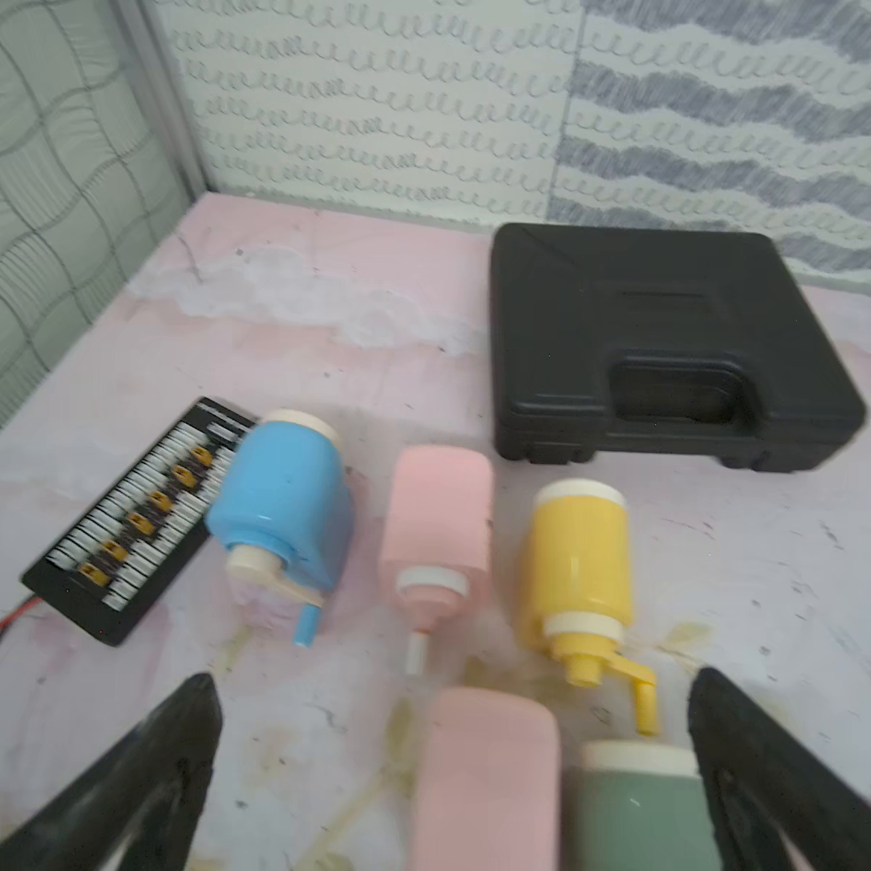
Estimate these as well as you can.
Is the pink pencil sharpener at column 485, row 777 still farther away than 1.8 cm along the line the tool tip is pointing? Yes.
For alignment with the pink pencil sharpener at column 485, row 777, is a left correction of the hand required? No.
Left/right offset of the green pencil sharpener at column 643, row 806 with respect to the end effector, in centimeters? right: 6.7
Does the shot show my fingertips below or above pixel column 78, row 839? Above.
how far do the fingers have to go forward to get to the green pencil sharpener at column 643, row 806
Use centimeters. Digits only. 3.5
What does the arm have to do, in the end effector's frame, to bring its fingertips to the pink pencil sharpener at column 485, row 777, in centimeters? right: 1.1, down: 10.2 and forward: 4.3
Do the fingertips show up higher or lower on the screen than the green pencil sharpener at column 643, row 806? Higher.
